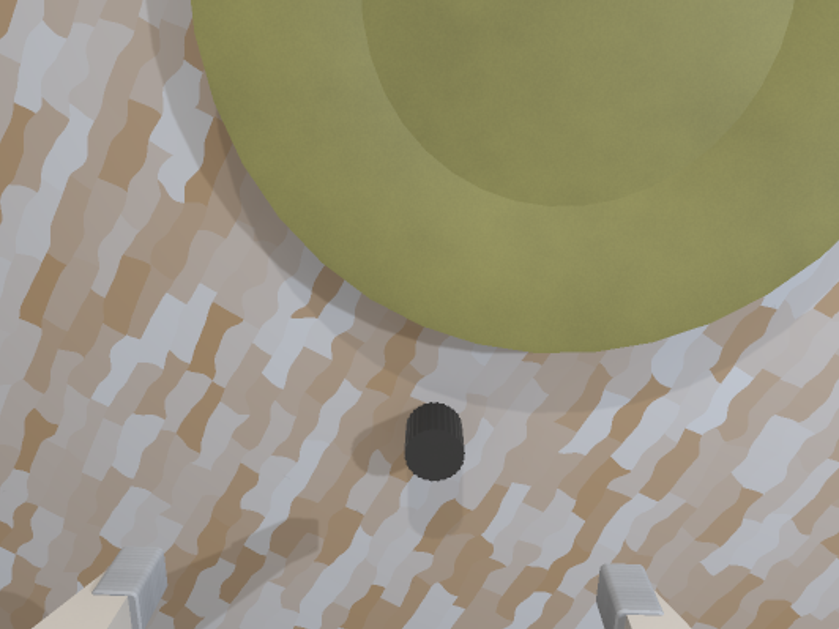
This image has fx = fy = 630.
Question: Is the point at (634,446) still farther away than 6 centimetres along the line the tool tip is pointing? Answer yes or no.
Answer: Yes

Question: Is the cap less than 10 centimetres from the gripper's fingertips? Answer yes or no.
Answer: Yes

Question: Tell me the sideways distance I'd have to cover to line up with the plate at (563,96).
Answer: Right by 5.3 centimetres

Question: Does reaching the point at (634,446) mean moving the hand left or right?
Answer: Right

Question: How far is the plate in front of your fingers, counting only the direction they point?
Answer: 7.5 centimetres

